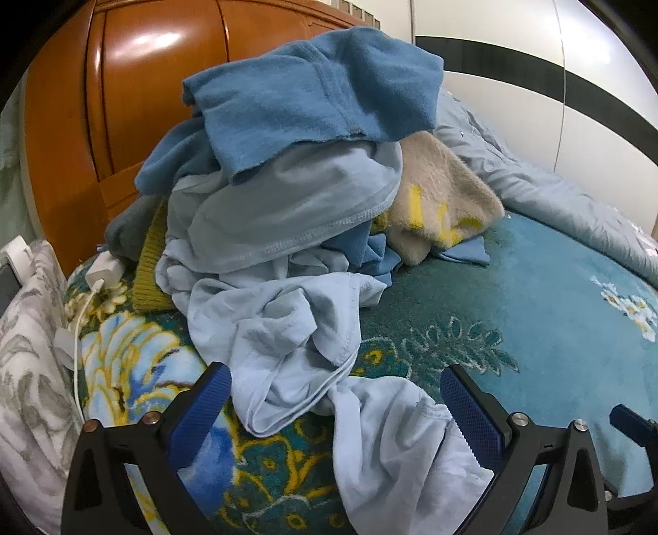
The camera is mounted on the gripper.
Query: Out of the blue fleece garment near 321,95 and the teal floral blanket near 514,296, which is closer in?
Result: the blue fleece garment
Query: Camera-to-point at 238,181 range?
Result: approximately 11.8 centimetres
Query: Please identify which of the point at 163,241 and the pale blue garment near 288,321 is nearest the camera.
Result: the pale blue garment near 288,321
Query: i need the depth for the point at 509,230
Result: approximately 35.6 centimetres
Query: Let me know the depth of the point at 156,133.
Result: approximately 30.4 centimetres
Query: Where along the depth axis is the point at 247,261, counting from the camera?
Result: approximately 16.1 centimetres
